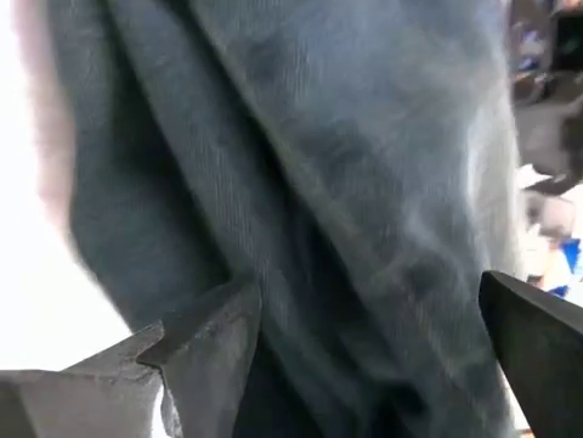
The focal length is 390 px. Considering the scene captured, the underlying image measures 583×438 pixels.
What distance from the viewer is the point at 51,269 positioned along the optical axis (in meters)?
0.152

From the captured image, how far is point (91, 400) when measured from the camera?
0.046m

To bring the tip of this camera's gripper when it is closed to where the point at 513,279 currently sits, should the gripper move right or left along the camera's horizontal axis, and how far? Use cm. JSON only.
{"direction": "right", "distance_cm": 3.3}

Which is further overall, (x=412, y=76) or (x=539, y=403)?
(x=412, y=76)

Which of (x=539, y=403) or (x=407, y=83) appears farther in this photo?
(x=407, y=83)

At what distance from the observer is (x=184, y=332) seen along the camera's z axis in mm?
73

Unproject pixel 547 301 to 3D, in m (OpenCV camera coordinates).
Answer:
(0.055, 0.018, 0.079)

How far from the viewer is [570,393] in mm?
66

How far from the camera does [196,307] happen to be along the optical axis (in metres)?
0.085

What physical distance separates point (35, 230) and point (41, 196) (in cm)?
1.2

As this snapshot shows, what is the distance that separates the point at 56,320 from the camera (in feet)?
0.523

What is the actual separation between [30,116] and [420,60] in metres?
0.123

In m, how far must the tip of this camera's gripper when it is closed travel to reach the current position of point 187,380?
0.057

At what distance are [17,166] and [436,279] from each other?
0.135 metres

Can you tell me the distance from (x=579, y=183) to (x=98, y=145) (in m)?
0.256

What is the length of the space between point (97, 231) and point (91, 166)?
23 mm

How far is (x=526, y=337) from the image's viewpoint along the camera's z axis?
0.079m

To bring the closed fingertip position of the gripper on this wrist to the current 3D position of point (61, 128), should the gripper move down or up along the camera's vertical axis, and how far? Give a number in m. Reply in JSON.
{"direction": "up", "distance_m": 0.051}

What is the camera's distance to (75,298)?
16.3 cm

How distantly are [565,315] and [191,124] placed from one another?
10.7 cm

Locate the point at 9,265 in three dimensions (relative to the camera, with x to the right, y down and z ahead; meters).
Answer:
(-0.093, 0.016, 0.141)

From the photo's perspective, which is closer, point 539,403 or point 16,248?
point 539,403

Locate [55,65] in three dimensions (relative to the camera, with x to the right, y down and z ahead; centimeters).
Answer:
(-7.5, -4.9, 13.5)

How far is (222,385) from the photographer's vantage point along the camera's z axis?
0.268 ft

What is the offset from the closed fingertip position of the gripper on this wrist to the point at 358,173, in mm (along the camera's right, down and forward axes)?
(-3, -33, 1)
